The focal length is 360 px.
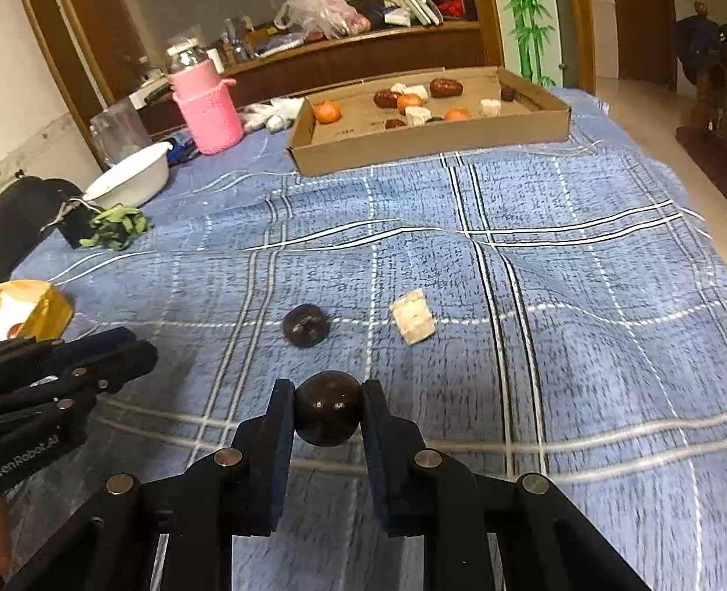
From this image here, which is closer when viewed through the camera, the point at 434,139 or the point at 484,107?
the point at 434,139

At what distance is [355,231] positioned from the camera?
0.832 feet

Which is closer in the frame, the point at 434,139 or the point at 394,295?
the point at 394,295

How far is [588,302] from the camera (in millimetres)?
173

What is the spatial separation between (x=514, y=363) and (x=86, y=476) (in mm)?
253

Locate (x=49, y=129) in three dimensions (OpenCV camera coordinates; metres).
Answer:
(-1.345, -0.751, 0.974)

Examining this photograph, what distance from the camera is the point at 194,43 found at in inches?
14.33

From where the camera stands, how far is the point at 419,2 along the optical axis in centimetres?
57.8

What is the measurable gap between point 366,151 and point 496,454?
0.281m

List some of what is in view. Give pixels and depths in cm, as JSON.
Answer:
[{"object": "smooth dark round fruit", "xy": [329, 414], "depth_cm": 10.8}, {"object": "pale chunk", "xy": [412, 316], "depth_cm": 17.3}]

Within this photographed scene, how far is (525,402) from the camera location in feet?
0.478

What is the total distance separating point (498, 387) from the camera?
15.5 cm

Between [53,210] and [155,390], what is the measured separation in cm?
127.8

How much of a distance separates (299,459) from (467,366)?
91 mm

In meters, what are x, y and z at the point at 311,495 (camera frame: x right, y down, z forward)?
(-0.021, 0.087, 0.136)

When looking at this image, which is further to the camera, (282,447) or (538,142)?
(538,142)

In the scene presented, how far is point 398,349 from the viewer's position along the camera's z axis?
0.182 meters

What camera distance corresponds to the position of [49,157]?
1.002 m
